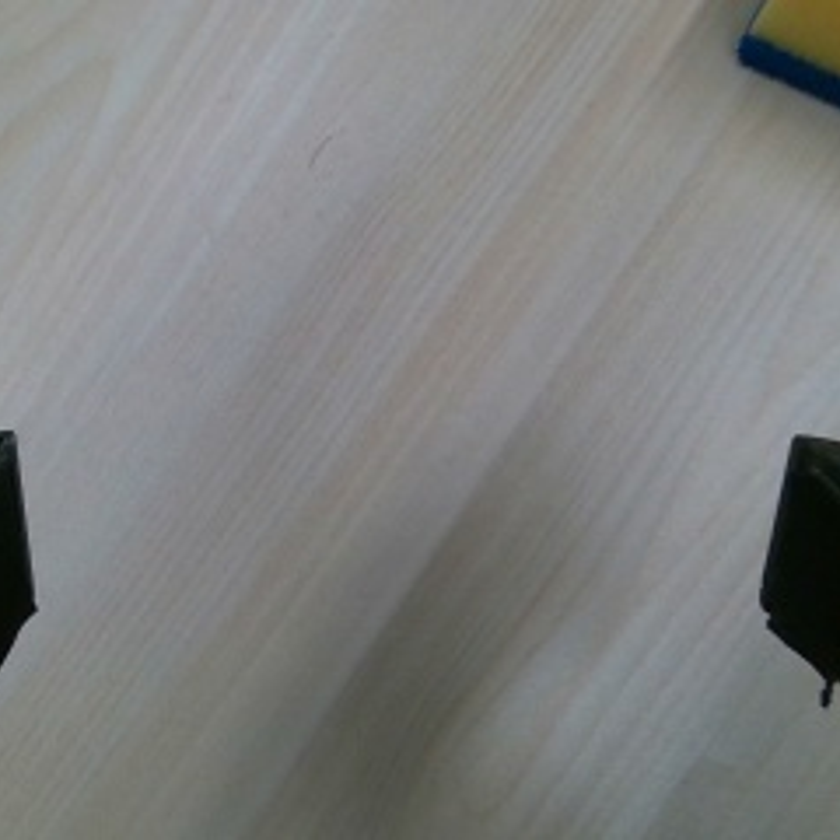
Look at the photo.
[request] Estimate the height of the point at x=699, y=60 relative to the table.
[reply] 0.000 m
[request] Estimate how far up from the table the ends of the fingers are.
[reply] 0.052 m
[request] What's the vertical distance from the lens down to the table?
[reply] 0.165 m
